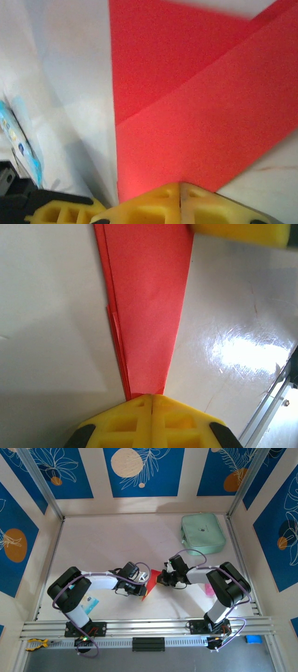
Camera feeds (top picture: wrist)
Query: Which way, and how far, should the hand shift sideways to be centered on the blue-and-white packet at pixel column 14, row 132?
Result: 26 cm to the left.
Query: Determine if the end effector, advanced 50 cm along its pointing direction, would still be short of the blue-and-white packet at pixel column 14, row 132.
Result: Nope.
